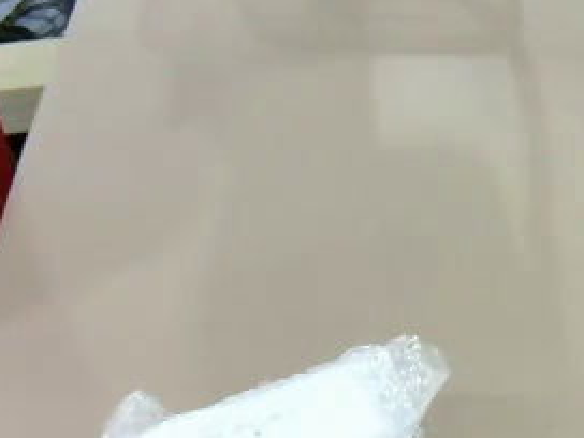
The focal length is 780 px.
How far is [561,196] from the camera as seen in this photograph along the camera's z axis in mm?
540

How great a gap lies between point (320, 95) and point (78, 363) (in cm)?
27.9

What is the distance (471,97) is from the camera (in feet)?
1.970

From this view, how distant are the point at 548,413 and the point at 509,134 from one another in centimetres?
22.4

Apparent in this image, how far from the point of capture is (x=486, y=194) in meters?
0.546

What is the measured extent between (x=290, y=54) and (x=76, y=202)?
0.706ft

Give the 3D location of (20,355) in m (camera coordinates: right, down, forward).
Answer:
(-0.186, 0.090, 0.506)

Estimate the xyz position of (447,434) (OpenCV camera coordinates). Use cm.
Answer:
(9.3, 12.8, 44.7)

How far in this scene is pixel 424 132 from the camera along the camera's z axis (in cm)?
58.4

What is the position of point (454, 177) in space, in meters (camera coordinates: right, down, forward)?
(0.117, -0.031, 0.557)

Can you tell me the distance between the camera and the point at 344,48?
2.116ft

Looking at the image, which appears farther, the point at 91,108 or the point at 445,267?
the point at 91,108

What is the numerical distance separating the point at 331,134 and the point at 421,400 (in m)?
0.264

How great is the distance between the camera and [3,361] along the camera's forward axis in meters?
0.504

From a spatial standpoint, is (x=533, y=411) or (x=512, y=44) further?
(x=512, y=44)

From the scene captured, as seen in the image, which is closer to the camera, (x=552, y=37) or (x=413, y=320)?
(x=413, y=320)

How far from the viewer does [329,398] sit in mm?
386

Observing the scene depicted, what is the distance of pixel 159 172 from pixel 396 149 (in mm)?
178

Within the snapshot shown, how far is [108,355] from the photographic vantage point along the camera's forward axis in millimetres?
501

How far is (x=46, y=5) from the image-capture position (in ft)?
6.916

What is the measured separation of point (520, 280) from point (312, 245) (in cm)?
14.3

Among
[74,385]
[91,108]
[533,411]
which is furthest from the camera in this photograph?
[91,108]

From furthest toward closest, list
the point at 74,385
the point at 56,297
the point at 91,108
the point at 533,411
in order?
the point at 91,108, the point at 56,297, the point at 74,385, the point at 533,411
